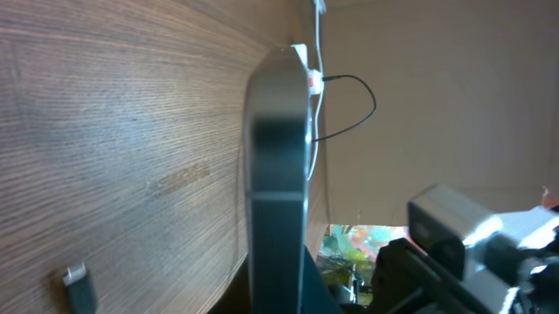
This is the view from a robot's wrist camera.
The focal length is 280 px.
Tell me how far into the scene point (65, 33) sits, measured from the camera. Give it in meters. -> 0.152 m
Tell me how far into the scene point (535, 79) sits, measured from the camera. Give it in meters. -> 0.772 m
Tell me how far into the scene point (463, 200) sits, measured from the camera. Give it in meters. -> 0.156 m
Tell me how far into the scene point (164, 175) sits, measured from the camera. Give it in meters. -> 0.225 m
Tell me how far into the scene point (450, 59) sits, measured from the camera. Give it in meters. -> 0.815 m
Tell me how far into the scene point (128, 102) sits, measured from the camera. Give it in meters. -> 0.192 m
